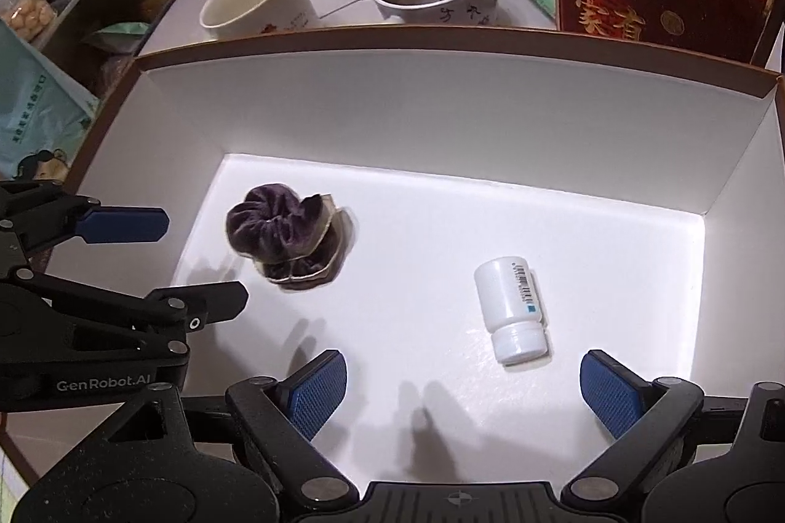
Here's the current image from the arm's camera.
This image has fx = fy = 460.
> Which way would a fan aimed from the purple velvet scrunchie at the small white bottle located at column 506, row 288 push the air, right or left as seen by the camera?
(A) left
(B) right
(B) right
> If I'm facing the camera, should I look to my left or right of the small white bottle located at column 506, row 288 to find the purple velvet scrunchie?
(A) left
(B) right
(B) right
